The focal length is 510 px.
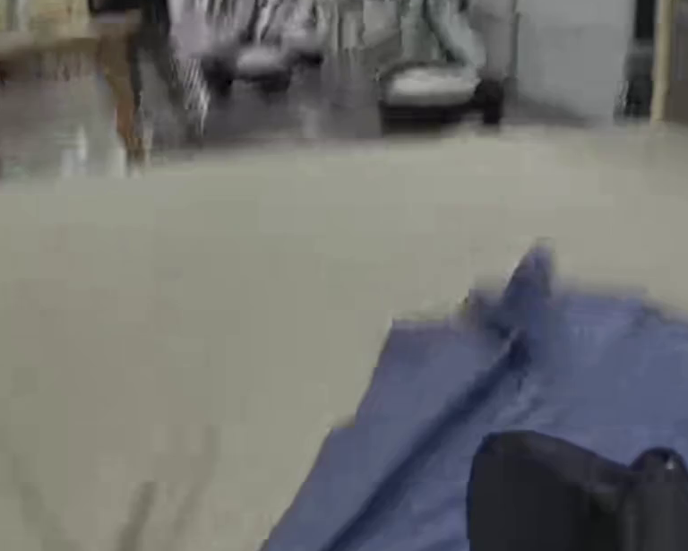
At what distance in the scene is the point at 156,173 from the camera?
1033 mm

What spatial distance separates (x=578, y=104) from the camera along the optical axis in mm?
2958

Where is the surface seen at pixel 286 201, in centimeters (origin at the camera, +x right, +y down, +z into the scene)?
(-10.1, -13.1, 89.1)

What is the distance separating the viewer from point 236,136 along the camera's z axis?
3.025 m

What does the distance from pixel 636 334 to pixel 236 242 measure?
55.5 centimetres

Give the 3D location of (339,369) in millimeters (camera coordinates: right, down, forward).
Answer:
(-3, 95, 513)

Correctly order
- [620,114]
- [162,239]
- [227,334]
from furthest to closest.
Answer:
[620,114]
[162,239]
[227,334]

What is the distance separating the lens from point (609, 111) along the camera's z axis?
2.741 m

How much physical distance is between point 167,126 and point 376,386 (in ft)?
10.824

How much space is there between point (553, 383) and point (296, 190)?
60.4 centimetres

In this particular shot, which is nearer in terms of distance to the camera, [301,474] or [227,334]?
[301,474]

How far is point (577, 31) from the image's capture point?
2.751 metres

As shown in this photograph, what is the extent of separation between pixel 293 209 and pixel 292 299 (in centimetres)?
27.8

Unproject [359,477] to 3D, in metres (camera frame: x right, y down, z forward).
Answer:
(0.018, 0.157, 0.386)

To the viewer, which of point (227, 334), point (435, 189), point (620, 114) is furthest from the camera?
point (620, 114)

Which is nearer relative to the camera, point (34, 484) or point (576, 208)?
point (34, 484)

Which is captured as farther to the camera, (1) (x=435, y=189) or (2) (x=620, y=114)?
(2) (x=620, y=114)

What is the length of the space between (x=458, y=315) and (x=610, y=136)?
957mm

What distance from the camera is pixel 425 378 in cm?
48.5

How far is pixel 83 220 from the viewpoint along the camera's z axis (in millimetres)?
814

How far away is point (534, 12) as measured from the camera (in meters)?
3.015

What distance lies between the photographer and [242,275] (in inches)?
26.34

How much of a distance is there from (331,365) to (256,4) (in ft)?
11.883
